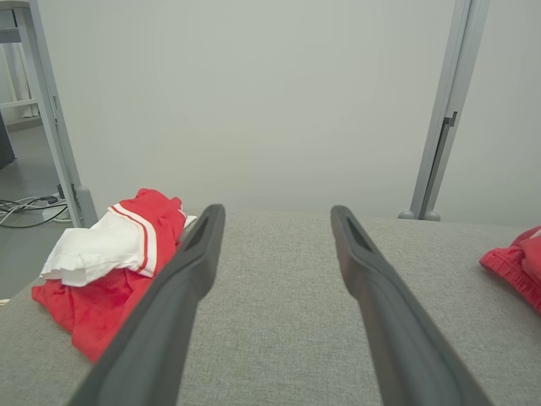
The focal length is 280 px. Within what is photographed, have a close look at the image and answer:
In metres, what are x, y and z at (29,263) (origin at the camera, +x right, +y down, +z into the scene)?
(-0.795, 0.201, 0.935)

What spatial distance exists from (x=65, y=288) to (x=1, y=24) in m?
1.041

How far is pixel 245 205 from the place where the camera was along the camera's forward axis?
79.9 cm

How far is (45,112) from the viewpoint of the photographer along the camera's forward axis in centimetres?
78.4

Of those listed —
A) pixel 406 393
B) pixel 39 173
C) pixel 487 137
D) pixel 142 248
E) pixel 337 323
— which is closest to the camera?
pixel 406 393

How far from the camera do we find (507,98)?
574 millimetres

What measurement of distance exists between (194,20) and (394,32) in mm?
440

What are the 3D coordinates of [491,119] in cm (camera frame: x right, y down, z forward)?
(51.1, -19.3, 59.8)

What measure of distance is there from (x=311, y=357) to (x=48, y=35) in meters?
0.921

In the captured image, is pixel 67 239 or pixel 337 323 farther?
pixel 67 239

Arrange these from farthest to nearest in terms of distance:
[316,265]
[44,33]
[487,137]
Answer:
1. [44,33]
2. [487,137]
3. [316,265]

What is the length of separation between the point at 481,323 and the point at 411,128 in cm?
50.5

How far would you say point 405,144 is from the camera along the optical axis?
65.1 cm

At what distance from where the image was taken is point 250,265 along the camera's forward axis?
33.0 cm

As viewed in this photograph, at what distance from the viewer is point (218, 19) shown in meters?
0.607

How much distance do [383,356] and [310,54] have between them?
660 mm

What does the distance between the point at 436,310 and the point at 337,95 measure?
514 millimetres

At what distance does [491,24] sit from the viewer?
52.3cm

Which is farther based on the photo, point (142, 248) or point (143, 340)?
point (142, 248)

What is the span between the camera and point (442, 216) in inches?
28.30

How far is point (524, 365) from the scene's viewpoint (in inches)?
8.05

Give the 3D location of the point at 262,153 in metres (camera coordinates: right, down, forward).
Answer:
(-0.021, -0.128, 0.723)

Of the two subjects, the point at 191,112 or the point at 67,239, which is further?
the point at 191,112
